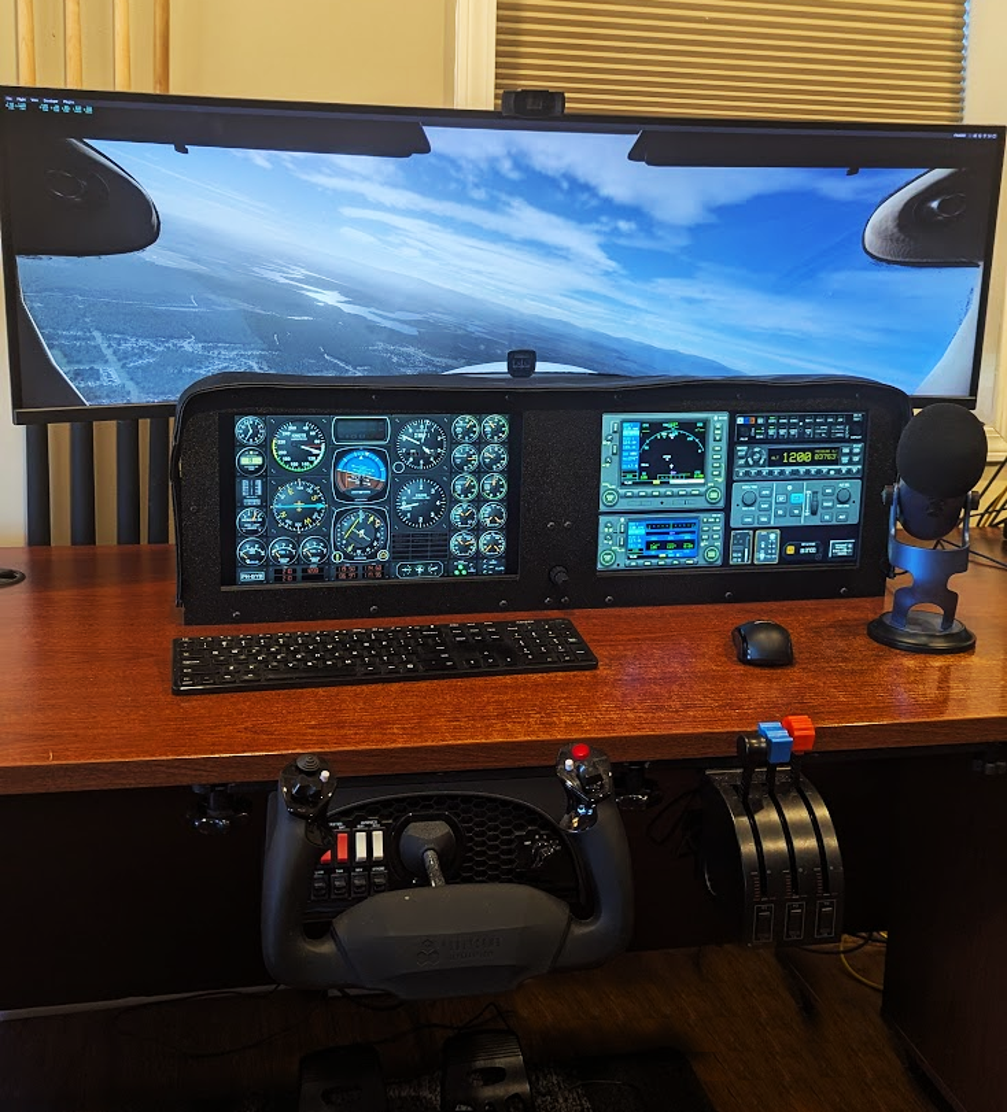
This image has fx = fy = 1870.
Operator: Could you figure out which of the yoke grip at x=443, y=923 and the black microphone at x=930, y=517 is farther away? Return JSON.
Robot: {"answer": "black microphone"}
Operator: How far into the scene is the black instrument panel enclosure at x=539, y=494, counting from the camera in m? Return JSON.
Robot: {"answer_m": 2.16}
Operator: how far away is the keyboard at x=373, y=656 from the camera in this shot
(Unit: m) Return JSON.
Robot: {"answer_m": 1.99}
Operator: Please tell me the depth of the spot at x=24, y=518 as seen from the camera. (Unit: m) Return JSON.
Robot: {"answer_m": 2.71}
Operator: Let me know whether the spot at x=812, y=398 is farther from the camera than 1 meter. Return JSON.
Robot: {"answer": true}
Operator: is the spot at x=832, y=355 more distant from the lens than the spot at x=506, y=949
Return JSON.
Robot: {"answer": true}
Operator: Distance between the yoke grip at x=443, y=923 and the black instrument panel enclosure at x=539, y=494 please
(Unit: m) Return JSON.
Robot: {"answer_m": 0.70}
